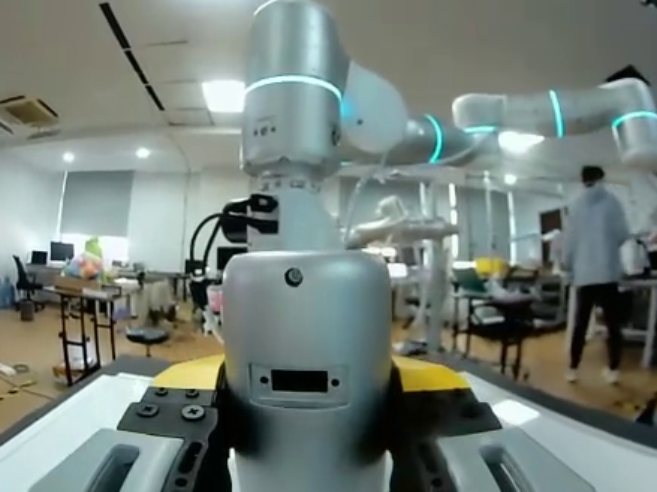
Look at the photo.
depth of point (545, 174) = 427.9 centimetres
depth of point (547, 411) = 29.4 centimetres
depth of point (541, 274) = 349.9 centimetres
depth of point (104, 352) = 214.8 centimetres
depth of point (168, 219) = 428.2 centimetres
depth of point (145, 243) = 417.0 centimetres
